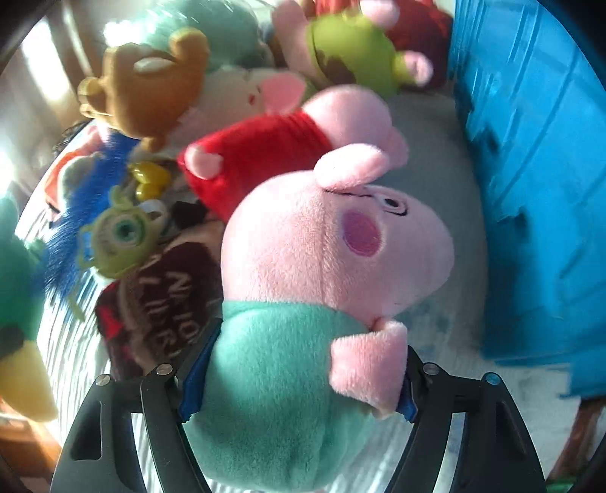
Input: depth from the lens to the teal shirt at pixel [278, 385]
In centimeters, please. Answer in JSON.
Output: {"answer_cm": 6.8}
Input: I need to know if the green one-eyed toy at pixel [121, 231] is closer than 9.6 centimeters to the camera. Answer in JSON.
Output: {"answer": false}
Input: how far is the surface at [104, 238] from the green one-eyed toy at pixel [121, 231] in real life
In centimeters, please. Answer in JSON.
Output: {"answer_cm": 1.8}
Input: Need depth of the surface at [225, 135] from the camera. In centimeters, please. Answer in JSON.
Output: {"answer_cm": 15.0}
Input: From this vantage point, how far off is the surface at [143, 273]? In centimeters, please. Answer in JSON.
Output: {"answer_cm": 14.9}
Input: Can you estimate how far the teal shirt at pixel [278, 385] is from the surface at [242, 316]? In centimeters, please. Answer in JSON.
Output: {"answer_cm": 3.0}
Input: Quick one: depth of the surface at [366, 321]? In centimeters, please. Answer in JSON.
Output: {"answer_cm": 8.5}
